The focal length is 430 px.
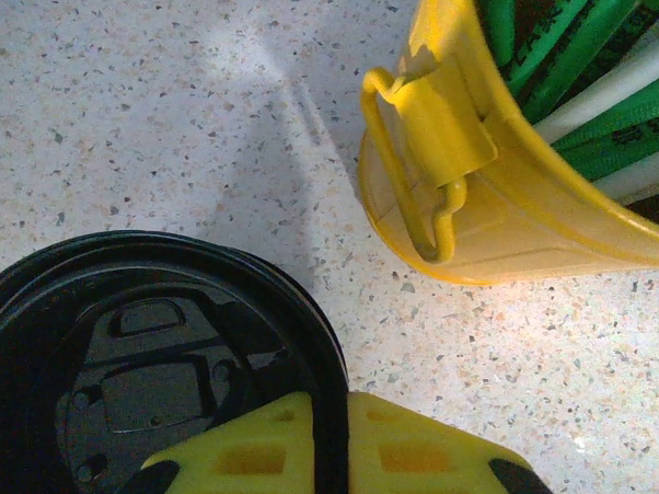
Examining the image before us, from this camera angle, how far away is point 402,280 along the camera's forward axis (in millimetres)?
169

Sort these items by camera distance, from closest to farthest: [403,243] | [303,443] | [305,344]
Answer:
[303,443] < [305,344] < [403,243]

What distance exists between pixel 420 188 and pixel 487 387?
109 millimetres

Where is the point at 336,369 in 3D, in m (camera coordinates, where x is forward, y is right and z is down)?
(0.090, 0.001, 0.026)

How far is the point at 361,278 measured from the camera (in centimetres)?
16.8

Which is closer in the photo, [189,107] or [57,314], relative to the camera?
[57,314]

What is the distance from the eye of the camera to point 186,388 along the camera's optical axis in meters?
0.101

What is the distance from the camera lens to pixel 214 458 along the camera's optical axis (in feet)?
0.214

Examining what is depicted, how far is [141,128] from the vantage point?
0.555 ft

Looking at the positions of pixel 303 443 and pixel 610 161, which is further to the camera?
pixel 610 161

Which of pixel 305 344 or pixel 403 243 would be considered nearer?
pixel 305 344

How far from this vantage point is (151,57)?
0.567 ft

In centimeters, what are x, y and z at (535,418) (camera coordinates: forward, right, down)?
(16.6, 8.1, 6.8)

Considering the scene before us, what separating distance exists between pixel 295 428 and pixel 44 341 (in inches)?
2.53

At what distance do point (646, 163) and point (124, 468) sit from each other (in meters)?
0.142

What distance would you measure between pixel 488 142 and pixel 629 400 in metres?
0.161

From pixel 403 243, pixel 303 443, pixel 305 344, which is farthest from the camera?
pixel 403 243

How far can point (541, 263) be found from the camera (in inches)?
3.61

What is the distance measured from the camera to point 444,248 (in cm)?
8.9

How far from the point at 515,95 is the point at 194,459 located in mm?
122

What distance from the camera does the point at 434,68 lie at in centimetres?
7.3

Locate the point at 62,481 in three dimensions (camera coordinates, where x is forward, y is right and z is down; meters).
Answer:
(0.099, -0.064, 0.056)

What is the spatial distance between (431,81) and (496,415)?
141 mm
